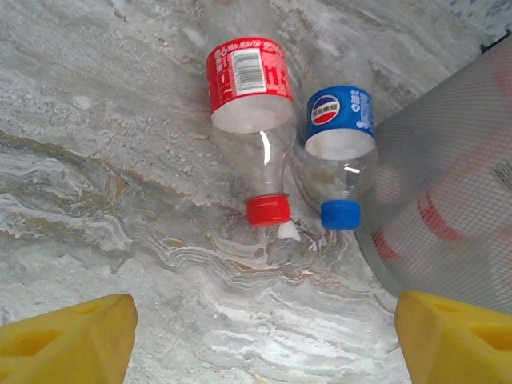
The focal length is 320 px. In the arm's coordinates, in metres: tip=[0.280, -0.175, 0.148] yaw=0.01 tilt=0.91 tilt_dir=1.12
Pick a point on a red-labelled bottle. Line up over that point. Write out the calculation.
Red-labelled bottle: at (244, 80)
Where the gripper would land: (164, 307)
Offset right in the picture ≈ 0.025 m
Offset up in the picture ≈ 0.143 m
Picture right, in the arm's axes = (cos(yaw), sin(yaw)) = (cos(0.01), sin(0.01)) = (1.000, 0.010)
Picture up, in the arm's axes = (-sin(yaw), cos(yaw)) = (-0.010, 1.000)
Move = offset right × picture right + offset up × picture up = 0.025 × (1.000, 0.010) + 0.143 × (-0.010, 1.000) = (0.024, 0.143) m
Goal = tip + move = (0.280, -0.175) + (0.024, 0.143) = (0.304, -0.032) m
Length of the move = √(0.024² + 0.143²) = 0.145 m
Lined up before the move (within 0.02 m)? 0.145 ≥ 0.02, so no
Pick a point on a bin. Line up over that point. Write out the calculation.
Bin: at (448, 160)
Where the gripper would land: (164, 307)
Offset right in the picture ≈ 0.164 m
Offset up in the picture ≈ 0.097 m
Picture right, in the arm's axes = (cos(yaw), sin(yaw)) = (cos(0.01), sin(0.01)) = (1.000, 0.010)
Picture up, in the arm's axes = (-sin(yaw), cos(yaw)) = (-0.010, 1.000)
Move = offset right × picture right + offset up × picture up = 0.164 × (1.000, 0.010) + 0.097 × (-0.010, 1.000) = (0.163, 0.099) m
Goal = tip + move = (0.280, -0.175) + (0.163, 0.099) = (0.443, -0.076) m
Length of the move = √(0.163² + 0.099²) = 0.191 m
Lined up before the move (within 0.02 m)? 0.191 ≥ 0.02, so no
